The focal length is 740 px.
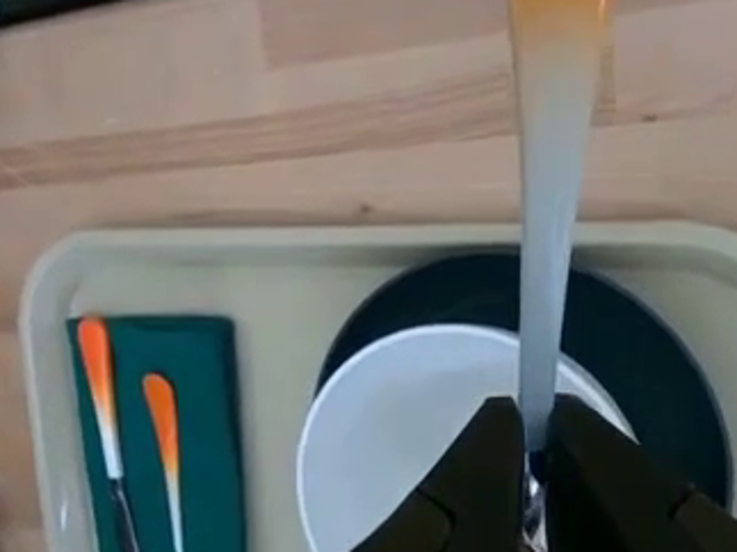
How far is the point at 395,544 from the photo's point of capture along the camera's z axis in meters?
0.065

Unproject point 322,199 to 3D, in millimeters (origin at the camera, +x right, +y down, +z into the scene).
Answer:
(-23, -40, 396)

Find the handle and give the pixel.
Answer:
(535, 382)

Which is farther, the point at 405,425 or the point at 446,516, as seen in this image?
the point at 405,425

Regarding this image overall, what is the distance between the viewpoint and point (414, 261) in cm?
36.9

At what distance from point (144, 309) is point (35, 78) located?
0.163 meters

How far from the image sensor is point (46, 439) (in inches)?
19.39

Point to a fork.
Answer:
[553,169]

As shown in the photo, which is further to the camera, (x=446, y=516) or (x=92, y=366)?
(x=92, y=366)

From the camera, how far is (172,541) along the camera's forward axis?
1.479 feet

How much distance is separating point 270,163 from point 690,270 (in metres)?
0.224

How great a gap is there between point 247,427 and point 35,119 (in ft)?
0.784

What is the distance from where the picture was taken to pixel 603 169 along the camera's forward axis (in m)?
0.327

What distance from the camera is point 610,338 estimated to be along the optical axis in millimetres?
297

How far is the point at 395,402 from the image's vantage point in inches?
12.10

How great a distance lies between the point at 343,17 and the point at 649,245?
0.192m

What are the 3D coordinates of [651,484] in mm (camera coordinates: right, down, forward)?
(30, 22, 75)

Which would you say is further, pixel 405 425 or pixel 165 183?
pixel 165 183

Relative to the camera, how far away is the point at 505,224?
345mm
